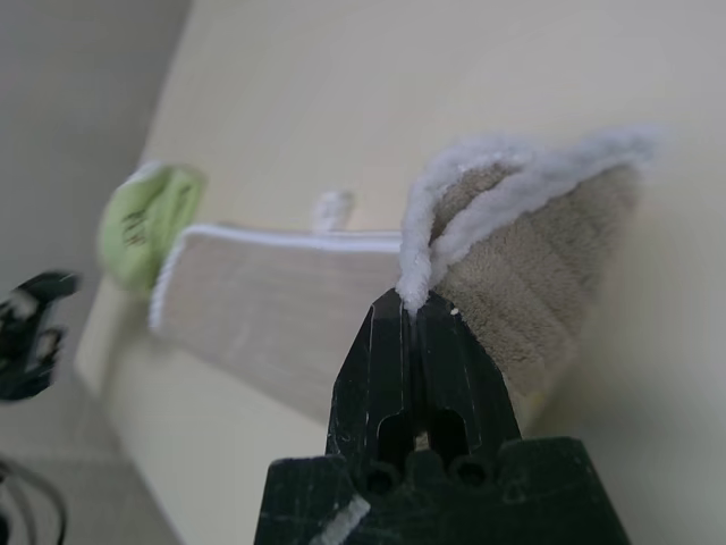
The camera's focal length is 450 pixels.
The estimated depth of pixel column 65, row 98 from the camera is 74.6 cm.
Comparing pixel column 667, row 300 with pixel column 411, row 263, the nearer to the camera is pixel column 411, row 263.
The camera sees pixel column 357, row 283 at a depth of 24.6 cm.
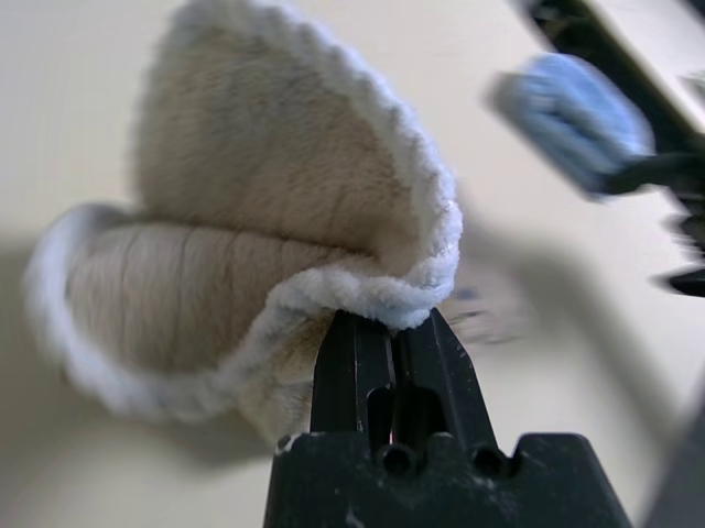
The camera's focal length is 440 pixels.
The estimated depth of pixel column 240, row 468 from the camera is 17.3 cm.
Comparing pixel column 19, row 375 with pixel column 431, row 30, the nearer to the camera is pixel column 19, row 375.
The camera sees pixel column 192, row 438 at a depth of 17.0 cm.
